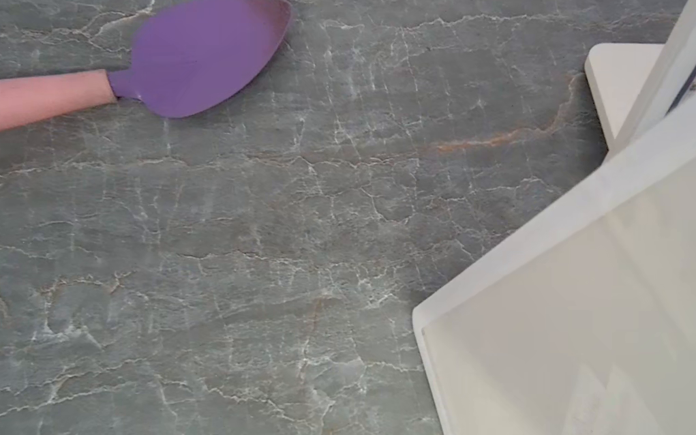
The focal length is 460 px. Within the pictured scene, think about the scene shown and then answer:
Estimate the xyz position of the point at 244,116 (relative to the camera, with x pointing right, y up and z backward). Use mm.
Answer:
(-60, 57, -300)

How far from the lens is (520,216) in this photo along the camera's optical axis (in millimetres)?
266

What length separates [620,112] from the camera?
0.866ft

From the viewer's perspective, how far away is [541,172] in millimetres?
273

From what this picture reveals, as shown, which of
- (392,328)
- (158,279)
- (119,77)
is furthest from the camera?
(119,77)

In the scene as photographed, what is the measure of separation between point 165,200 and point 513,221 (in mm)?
204

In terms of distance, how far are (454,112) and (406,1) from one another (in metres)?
0.085

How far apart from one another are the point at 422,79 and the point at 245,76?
4.27 inches

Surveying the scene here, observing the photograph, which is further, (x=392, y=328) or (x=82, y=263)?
(x=82, y=263)

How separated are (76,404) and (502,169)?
0.262 metres

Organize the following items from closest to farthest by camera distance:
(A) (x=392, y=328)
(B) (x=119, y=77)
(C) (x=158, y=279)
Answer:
(A) (x=392, y=328)
(C) (x=158, y=279)
(B) (x=119, y=77)

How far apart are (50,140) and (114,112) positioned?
38mm

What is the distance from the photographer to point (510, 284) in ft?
0.491

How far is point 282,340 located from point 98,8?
9.28 inches

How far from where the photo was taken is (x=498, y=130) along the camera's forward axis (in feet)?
0.935

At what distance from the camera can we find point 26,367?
0.860ft

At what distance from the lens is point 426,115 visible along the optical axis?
0.958 ft

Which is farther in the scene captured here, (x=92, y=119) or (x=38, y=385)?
(x=92, y=119)

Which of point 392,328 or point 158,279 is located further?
point 158,279

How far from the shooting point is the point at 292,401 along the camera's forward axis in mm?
243

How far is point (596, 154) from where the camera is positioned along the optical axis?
0.274 meters

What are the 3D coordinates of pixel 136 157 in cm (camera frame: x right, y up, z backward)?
(-12.0, 3.2, -29.6)

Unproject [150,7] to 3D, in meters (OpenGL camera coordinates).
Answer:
(-0.123, 0.125, -0.331)
